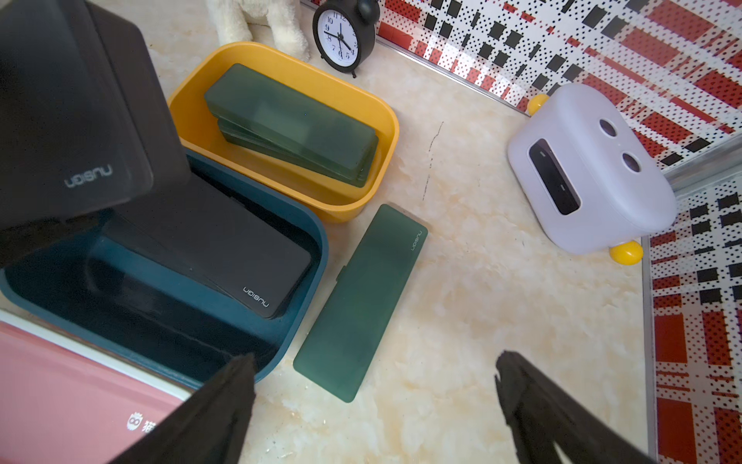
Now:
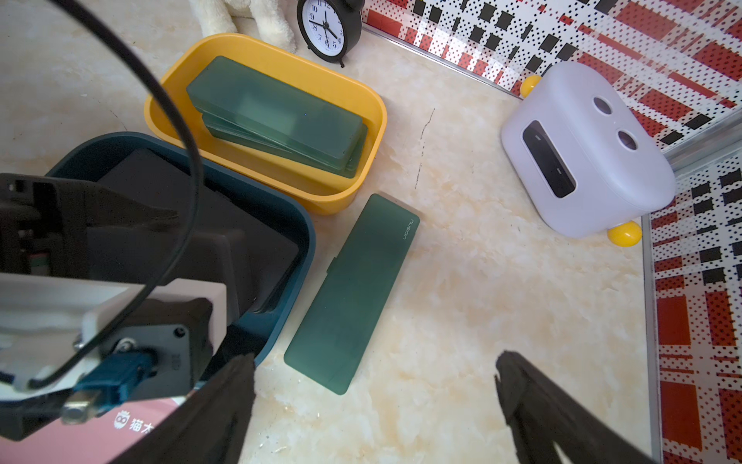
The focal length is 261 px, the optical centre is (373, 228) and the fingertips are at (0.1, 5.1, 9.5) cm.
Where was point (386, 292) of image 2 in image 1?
[394, 302]
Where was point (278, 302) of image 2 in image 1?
[288, 307]
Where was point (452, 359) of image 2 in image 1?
[456, 369]
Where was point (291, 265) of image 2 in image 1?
[304, 272]
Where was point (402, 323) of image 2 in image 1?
[408, 333]
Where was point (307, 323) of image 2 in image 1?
[316, 330]
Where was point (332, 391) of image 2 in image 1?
[339, 399]
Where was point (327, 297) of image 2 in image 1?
[336, 304]
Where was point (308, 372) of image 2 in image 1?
[316, 378]
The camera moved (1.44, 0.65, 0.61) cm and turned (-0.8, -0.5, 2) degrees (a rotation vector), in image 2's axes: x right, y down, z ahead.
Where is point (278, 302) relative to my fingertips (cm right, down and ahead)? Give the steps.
In image 1: (288, 307)
Lens distortion: small
Without the rotation = (288, 307) rotated by (0.8, 0.5, -2) degrees = (294, 306)
Parallax in x = 294 - 278 = 16 px
Pixels from centre = 294 - 373 = -79 px
Depth = (focal length · move right - pixels from centre · move ahead) / parallax = (261 · 1.44 - (-79) · 0.61) / 16 = (375.84 - (-48.19)) / 16 = 424.03 / 16 = 26.5 cm
Right of the camera ≈ -9.7 cm
Down from the camera ≈ 7.0 cm
Offset = (right, down, depth) - fingertips = (-9.7, 7.0, 26.5) - (0.1, 5.1, 9.5) = (-9.8, 1.9, 17.0) cm
Between the fingers? no
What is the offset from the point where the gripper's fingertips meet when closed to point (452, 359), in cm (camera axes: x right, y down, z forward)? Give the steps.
In image 1: (456, 369)
Lens distortion: small
Without the rotation = (456, 369) rotated by (0.8, 0.5, -2) degrees = (463, 362)
Parallax in x = 463 - 452 = 11 px
Pixels from centre = 463 - 373 = 90 px
Depth = (focal length · move right - pixels from centre · move ahead) / parallax = (261 · 1.44 - 90 · 0.61) / 11 = (375.84 - 54.9) / 11 = 320.94 / 11 = 29.2 cm
Right of the camera ≈ 8.9 cm
Down from the camera ≈ 13.7 cm
Offset = (right, down, depth) - fingertips = (8.9, 13.7, 29.2) - (0.1, 5.1, 9.5) = (8.8, 8.6, 19.7) cm
Between the fingers? no
